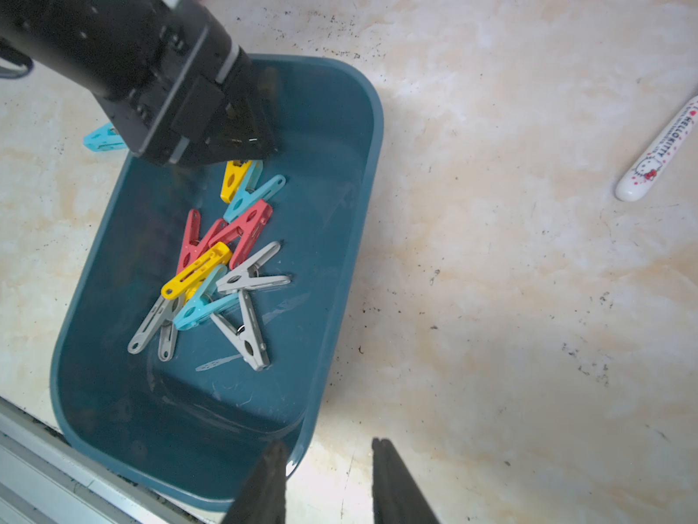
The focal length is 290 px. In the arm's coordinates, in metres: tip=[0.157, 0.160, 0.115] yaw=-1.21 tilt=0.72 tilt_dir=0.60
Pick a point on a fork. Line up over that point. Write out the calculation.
Fork: at (666, 146)
Where the gripper would land: (365, 393)
Gap right in the image ≈ 0.191 m
Gap up in the image ≈ 0.143 m
Image right, in the arm's axes = (cos(yaw), sin(yaw)) = (cos(-1.21), sin(-1.21)) = (0.353, -0.936)
Image up, in the arm's axes = (-sin(yaw), cos(yaw)) = (0.936, 0.353)
Move = gap right × image right + gap up × image up = 0.191 × (0.353, -0.936) + 0.143 × (0.936, 0.353) = (0.201, -0.128) m
Goal = tip + move = (0.157, 0.160) + (0.201, -0.128) = (0.358, 0.032) m
Length of the move = √(0.201² + (-0.128)²) = 0.238 m
Already lined up (within 0.02 m)? 0.238 ≥ 0.02, so no
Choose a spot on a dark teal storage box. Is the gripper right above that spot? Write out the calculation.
Dark teal storage box: at (316, 227)
Where the gripper would land: (365, 393)
Gap right in the image ≈ -0.035 m
Gap up in the image ≈ 0.111 m
Image right, in the arm's axes = (cos(yaw), sin(yaw)) = (cos(-1.21), sin(-1.21)) = (0.353, -0.936)
Image up, in the arm's axes = (-sin(yaw), cos(yaw)) = (0.936, 0.353)
Move = gap right × image right + gap up × image up = -0.035 × (0.353, -0.936) + 0.111 × (0.936, 0.353) = (0.092, 0.072) m
Goal = tip + move = (0.157, 0.160) + (0.092, 0.072) = (0.249, 0.232) m
Length of the move = √(0.092² + 0.072²) = 0.117 m
Lined up (within 0.02 m)? 0.117 ≥ 0.02, so no
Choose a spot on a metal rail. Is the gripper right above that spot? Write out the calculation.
Metal rail: at (8, 449)
Where the gripper would land: (365, 393)
Gap right in the image ≈ -0.286 m
Gap up in the image ≈ -0.048 m
Image right, in the arm's axes = (cos(yaw), sin(yaw)) = (cos(-1.21), sin(-1.21)) = (0.353, -0.936)
Image up, in the arm's axes = (-sin(yaw), cos(yaw)) = (0.936, 0.353)
Move = gap right × image right + gap up × image up = -0.286 × (0.353, -0.936) + (-0.048) × (0.936, 0.353) = (-0.146, 0.251) m
Goal = tip + move = (0.157, 0.160) + (-0.146, 0.251) = (0.011, 0.411) m
Length of the move = √((-0.146)² + 0.251²) = 0.290 m
Lined up (within 0.02 m)? 0.290 ≥ 0.02, so no
